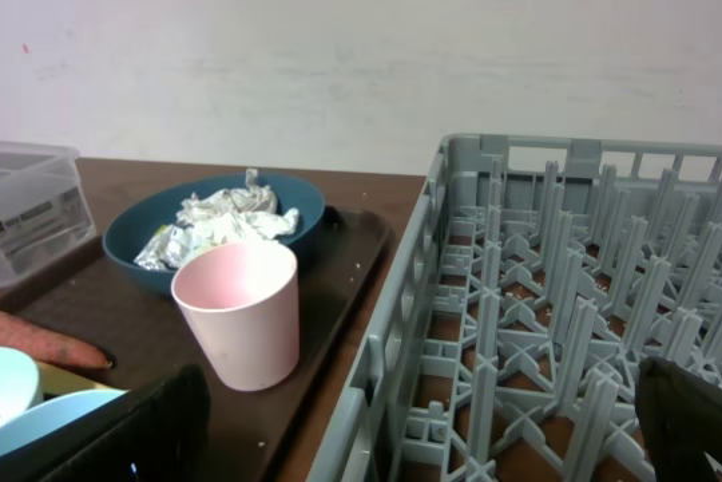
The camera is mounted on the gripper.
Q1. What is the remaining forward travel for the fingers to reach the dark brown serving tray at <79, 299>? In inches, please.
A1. 10.0 inches

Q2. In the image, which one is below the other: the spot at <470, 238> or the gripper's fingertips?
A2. the gripper's fingertips

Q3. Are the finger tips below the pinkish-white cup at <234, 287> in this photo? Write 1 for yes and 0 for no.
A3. 1

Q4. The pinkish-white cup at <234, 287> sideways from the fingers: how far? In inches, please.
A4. left by 5.0 inches

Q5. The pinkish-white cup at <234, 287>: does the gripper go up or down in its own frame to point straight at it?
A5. down

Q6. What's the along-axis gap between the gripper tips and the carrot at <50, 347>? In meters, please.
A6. 0.175 meters

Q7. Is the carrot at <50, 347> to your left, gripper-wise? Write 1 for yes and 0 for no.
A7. 1

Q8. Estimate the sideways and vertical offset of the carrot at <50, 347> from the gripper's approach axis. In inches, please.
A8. left by 10.3 inches; down by 5.1 inches

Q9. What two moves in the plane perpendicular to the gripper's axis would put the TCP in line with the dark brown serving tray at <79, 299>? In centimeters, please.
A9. left by 30.0 centimeters; down by 13.8 centimeters

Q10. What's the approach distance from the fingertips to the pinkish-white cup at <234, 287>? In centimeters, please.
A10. 19.4 centimeters

